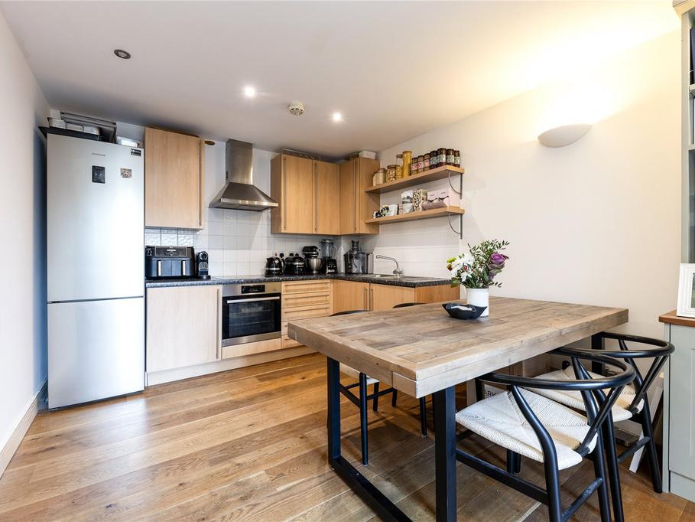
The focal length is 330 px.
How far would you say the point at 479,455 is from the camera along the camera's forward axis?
72.9 inches

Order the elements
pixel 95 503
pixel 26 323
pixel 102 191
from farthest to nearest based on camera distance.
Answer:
pixel 102 191, pixel 26 323, pixel 95 503

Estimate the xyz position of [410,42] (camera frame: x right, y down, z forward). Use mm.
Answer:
(381, -1323, 2018)

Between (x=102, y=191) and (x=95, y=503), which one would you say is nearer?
(x=95, y=503)

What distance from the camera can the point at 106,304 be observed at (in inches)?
102

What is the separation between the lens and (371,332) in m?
1.40

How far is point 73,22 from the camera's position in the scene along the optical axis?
183cm

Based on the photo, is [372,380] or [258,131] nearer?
[372,380]

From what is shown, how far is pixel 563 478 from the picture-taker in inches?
65.6

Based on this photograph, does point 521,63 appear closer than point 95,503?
No

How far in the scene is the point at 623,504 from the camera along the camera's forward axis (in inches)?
59.1

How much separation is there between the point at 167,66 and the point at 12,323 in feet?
6.03

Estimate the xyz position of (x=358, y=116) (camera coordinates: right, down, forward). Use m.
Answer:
(0.10, -1.34, 3.09)

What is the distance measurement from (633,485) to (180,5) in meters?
3.29

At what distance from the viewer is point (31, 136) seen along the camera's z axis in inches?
92.4

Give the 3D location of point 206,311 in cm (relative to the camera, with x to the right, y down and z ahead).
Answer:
(-130, 46, 309)

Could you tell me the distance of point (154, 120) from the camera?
3.13 m

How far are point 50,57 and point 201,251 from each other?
1.93m

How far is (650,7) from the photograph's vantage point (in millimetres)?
1744

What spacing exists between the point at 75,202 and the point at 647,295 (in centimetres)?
390

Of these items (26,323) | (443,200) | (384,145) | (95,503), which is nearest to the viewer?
(95,503)

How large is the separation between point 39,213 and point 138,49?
1.50 m

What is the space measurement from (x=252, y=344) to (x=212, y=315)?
492mm
